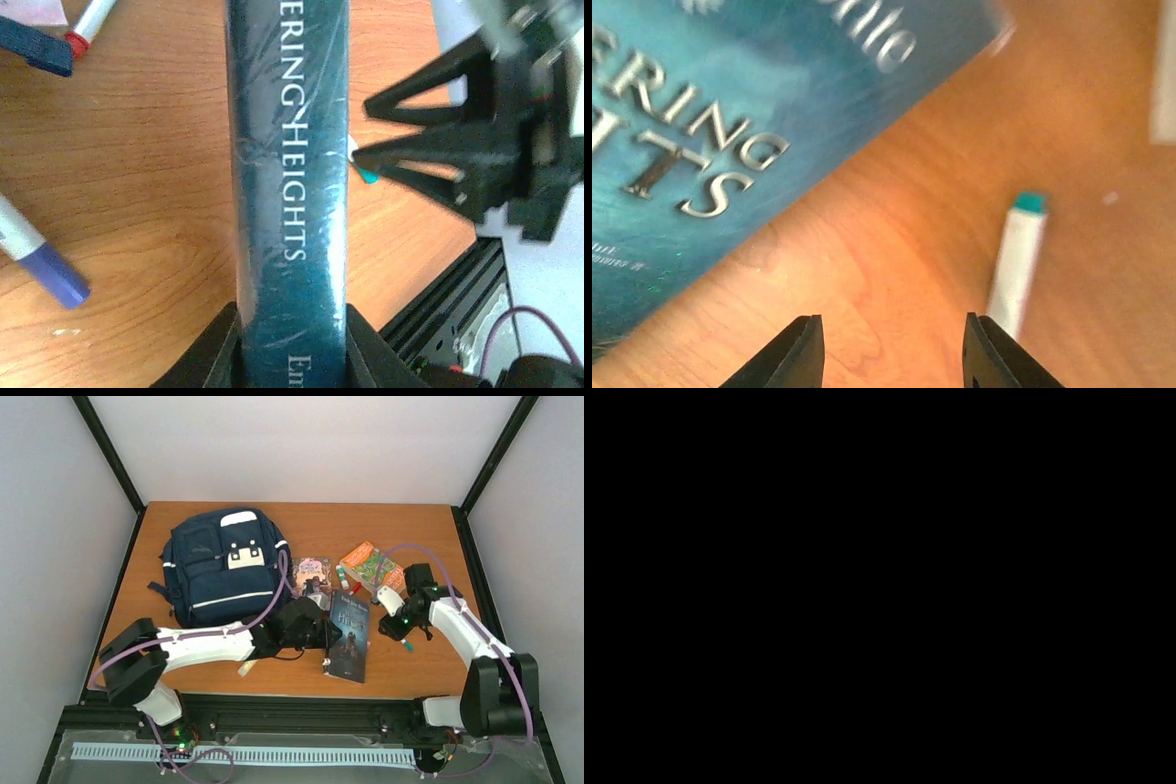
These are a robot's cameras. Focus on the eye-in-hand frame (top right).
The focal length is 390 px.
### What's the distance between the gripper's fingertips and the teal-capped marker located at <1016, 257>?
The fingertips are 7.0 centimetres from the teal-capped marker located at <1016, 257>.

